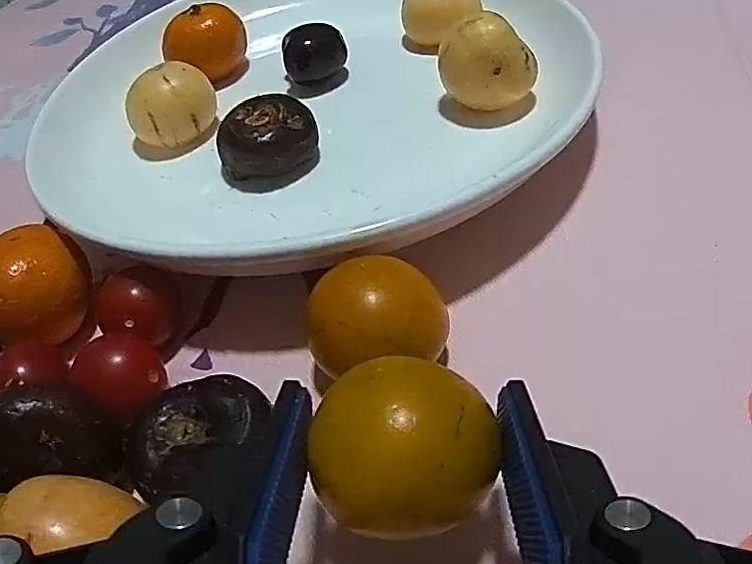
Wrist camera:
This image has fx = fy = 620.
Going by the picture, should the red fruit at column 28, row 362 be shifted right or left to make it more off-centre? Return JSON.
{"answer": "left"}
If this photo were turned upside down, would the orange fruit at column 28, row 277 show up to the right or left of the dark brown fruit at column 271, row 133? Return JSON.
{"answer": "right"}
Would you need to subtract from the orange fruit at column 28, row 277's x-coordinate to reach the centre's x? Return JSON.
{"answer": "no"}
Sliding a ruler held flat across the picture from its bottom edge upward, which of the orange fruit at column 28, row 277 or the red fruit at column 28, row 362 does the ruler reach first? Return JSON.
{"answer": "the red fruit"}
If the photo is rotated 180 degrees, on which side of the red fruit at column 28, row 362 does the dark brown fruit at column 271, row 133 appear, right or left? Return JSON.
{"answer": "left"}
